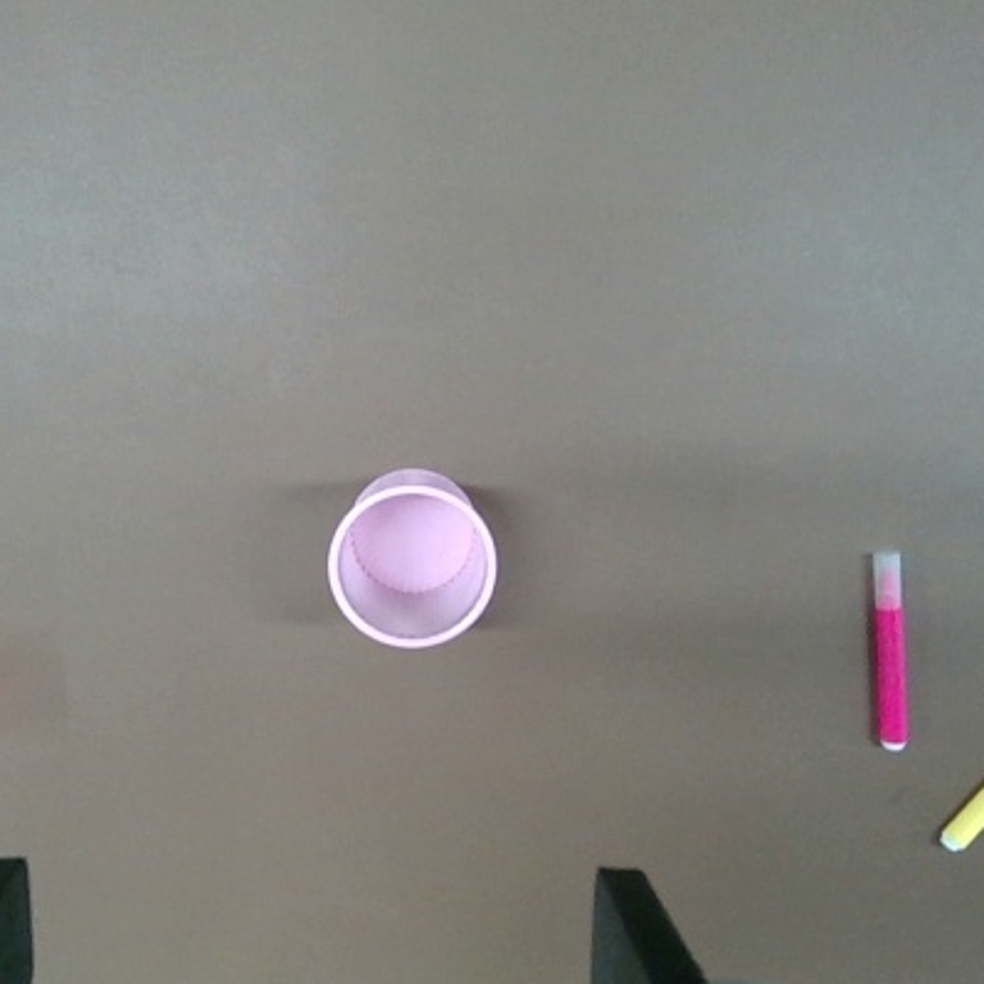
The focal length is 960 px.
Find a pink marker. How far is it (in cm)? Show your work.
Pixel: (889, 652)
Endpoints: (886, 553), (893, 750)
Size in the image = sqrt((893 - 886)**2 + (750 - 553)**2) = 197 px
Physical size ~ 13.0 cm
Depth = focal length * physical size / size in the image = 960 * 13.0 / 197 = 63.4 cm
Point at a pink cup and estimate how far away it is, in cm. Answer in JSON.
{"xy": [413, 558], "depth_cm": 60.1}
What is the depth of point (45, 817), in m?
0.67
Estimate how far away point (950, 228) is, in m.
0.55
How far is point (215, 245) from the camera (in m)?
0.58
